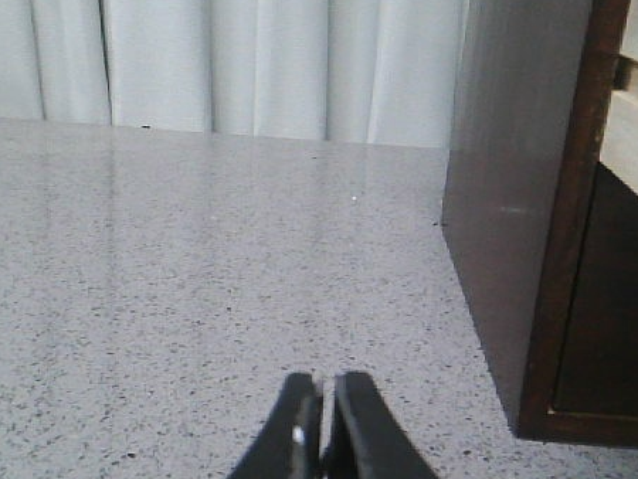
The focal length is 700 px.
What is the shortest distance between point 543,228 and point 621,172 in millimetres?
42

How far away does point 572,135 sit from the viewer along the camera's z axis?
0.239m

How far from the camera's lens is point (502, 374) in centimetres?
30.5

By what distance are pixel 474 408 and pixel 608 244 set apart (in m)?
0.095

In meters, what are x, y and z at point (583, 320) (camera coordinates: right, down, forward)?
(0.099, 0.030, 0.262)

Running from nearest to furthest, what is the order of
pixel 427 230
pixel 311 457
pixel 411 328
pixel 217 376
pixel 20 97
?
1. pixel 311 457
2. pixel 217 376
3. pixel 411 328
4. pixel 427 230
5. pixel 20 97

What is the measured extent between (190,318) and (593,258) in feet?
0.660

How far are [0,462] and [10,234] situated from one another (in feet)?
0.760

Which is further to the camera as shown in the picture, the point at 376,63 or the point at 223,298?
the point at 376,63

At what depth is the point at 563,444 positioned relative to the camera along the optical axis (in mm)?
281

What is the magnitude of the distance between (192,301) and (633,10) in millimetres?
254

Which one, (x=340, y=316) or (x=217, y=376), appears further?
(x=340, y=316)

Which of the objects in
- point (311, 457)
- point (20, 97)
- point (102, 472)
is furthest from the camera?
point (20, 97)

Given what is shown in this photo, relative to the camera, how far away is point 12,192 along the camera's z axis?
53.2cm

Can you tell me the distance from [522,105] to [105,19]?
0.537 meters

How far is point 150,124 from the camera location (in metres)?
0.745

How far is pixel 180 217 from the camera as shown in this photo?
0.500 metres

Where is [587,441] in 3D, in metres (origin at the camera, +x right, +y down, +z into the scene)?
(0.107, 0.080, 0.281)

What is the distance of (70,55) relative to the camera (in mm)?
721

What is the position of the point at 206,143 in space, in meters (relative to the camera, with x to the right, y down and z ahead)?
(-0.113, -0.096, 0.697)

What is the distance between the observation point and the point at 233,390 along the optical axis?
0.304m

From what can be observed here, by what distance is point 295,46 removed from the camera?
70.6 centimetres

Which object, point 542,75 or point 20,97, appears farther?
point 20,97
